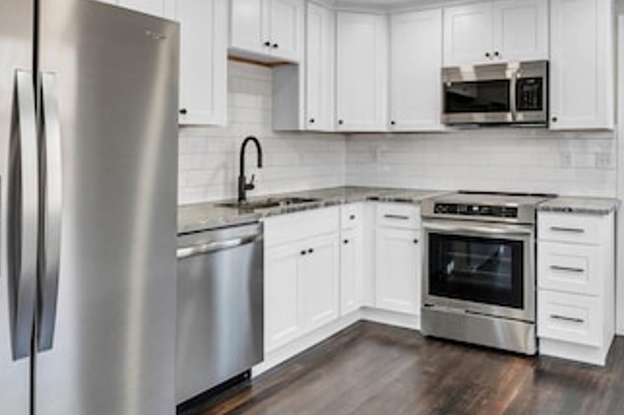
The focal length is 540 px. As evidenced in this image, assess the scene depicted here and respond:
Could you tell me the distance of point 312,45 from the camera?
3901 millimetres

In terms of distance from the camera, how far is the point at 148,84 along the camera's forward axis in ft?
7.46

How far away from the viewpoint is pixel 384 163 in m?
4.52

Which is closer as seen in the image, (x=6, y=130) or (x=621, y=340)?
(x=6, y=130)

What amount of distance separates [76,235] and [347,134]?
9.61ft

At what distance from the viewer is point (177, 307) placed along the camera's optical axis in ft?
8.82

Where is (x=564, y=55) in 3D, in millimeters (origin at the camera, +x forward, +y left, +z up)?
(3247, -1653, 994)

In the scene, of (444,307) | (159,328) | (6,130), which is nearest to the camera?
(6,130)

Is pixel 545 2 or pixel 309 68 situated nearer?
pixel 545 2

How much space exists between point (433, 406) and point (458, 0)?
2678 mm

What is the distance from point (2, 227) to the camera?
6.32 ft

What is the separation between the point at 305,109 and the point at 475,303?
1772 millimetres

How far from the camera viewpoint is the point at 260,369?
3.31 metres

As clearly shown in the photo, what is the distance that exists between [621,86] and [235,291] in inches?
107

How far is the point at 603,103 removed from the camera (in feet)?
10.3

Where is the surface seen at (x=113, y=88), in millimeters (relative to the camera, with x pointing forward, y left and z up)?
(2161, 709, 451)

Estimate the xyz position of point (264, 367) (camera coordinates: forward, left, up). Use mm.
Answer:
(3339, 235, -896)

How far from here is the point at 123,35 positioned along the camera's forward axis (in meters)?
2.17

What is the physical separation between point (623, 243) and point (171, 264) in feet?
9.29

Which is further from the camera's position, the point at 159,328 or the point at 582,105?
the point at 582,105

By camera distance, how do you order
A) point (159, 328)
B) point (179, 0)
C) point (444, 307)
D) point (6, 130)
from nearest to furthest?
point (6, 130) < point (159, 328) < point (179, 0) < point (444, 307)

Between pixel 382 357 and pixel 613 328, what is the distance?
155cm

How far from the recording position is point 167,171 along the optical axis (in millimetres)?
2392
